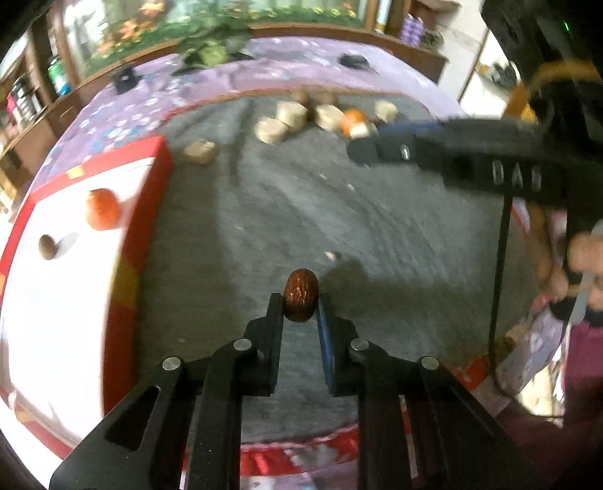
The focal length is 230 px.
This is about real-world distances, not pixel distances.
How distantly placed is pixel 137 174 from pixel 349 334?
0.23m

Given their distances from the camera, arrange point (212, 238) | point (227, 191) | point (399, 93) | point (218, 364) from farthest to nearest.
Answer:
point (399, 93), point (227, 191), point (212, 238), point (218, 364)

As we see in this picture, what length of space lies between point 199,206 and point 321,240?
0.09 m

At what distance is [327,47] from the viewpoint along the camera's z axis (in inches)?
17.89

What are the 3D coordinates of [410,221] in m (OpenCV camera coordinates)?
(0.091, -0.020, 0.173)

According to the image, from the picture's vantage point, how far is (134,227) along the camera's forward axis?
12.4cm

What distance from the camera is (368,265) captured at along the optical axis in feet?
0.49

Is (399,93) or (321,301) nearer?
(321,301)

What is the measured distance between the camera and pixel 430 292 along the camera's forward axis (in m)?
0.14

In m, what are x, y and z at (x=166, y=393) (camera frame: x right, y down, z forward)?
(-0.040, 0.044, 0.051)

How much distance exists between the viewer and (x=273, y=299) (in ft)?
0.37

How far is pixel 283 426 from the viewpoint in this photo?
97mm

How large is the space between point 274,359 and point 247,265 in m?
0.08

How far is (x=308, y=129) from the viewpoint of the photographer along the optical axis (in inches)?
8.78

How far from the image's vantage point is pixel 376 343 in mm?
125

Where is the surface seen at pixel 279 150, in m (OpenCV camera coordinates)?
(-0.018, -0.089, 0.202)

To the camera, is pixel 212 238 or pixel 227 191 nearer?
pixel 212 238

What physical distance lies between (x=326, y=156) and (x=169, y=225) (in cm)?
14.6

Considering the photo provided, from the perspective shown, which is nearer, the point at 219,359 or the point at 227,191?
the point at 219,359

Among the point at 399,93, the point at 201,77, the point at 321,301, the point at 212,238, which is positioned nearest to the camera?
the point at 321,301

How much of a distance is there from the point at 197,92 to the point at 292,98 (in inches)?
6.61

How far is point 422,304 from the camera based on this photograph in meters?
0.14

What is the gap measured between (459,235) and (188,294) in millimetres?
219
